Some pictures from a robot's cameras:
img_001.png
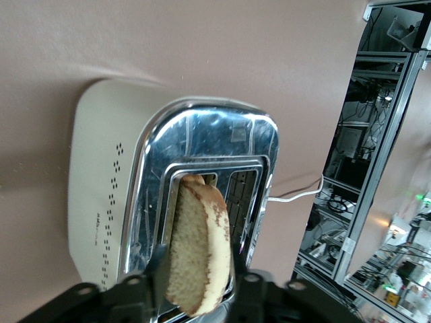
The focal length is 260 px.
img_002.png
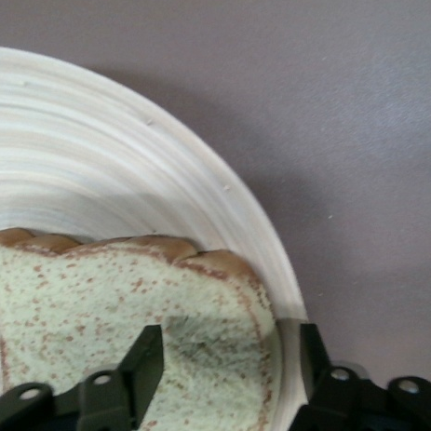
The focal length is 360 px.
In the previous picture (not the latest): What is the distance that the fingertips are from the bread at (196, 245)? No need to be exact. 2 cm
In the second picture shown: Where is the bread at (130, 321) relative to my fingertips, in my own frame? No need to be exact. left by 5 cm, up by 1 cm and forward by 0 cm
